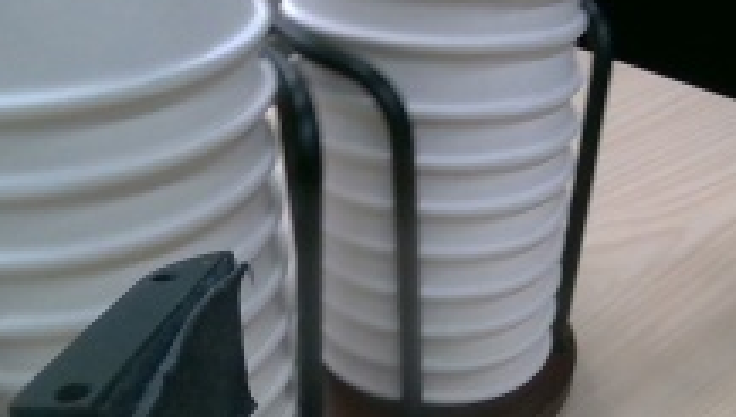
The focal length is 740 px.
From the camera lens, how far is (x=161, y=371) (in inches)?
3.11

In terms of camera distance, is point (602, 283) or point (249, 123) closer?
point (249, 123)

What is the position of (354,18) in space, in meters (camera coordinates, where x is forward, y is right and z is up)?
(0.187, -0.003, 0.047)

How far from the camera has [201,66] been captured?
0.14 m

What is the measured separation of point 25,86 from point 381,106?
8.0 centimetres

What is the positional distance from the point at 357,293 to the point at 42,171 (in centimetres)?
11.1

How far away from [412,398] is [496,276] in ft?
0.15

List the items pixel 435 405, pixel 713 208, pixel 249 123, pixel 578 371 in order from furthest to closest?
pixel 713 208
pixel 578 371
pixel 435 405
pixel 249 123

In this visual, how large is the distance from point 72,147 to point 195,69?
2.5 cm

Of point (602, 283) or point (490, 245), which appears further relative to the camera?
point (602, 283)

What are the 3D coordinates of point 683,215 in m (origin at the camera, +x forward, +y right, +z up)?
(0.369, 0.164, -0.003)

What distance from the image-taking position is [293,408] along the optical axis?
0.20m

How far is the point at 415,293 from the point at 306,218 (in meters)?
0.05

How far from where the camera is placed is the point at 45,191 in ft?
0.43

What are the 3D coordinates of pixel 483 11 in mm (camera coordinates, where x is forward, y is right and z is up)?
(182, 29, 48)

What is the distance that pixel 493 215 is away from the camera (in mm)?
207

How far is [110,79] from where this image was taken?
0.13 metres

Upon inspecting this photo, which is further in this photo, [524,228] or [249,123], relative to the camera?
[524,228]

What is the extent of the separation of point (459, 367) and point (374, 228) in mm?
54

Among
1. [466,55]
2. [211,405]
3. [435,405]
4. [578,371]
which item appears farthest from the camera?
[578,371]

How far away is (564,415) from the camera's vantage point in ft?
0.82

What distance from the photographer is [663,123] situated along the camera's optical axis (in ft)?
1.56

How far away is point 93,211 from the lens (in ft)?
0.45
